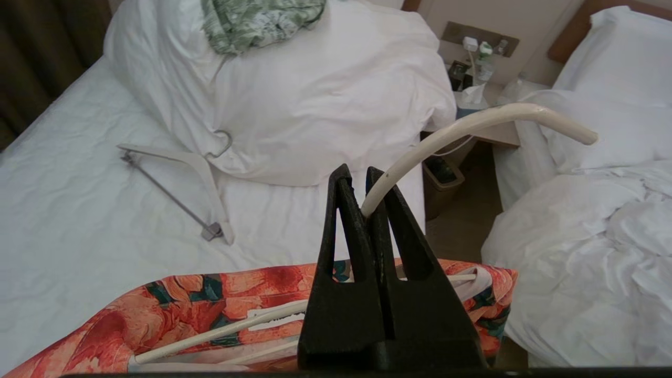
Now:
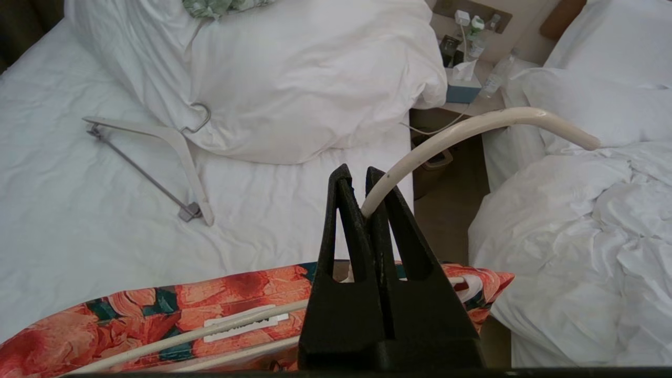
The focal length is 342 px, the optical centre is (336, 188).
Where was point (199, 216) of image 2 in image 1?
[220, 235]
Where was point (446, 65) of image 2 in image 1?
[455, 89]
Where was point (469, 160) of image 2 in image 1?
[483, 182]
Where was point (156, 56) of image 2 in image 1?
[184, 89]
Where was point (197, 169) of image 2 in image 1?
[218, 191]
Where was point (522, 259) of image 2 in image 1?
[535, 278]
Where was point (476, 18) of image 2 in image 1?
[484, 43]
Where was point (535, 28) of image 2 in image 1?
[542, 52]
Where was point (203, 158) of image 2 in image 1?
[225, 181]
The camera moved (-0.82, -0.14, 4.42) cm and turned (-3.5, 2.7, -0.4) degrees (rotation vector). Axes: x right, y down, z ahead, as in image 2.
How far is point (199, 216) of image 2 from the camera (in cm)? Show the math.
Same point in image 1: (220, 235)
Lens distortion: small
With the camera's turn undone = (220, 235) rotated by (3.5, -2.7, 0.4) degrees = (202, 214)
Shift in x = 202 - 199 = 3 px, too small to triangulate
Estimated depth ≈ 82.8 cm
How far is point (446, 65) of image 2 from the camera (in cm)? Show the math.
Same point in image 1: (455, 89)
Lens distortion: small
With the camera's turn undone = (455, 89) rotated by (3.5, -2.7, 0.4) degrees = (440, 68)
Shift in x = 440 - 446 = -6 px, too small to triangulate
Estimated depth ≈ 147.2 cm
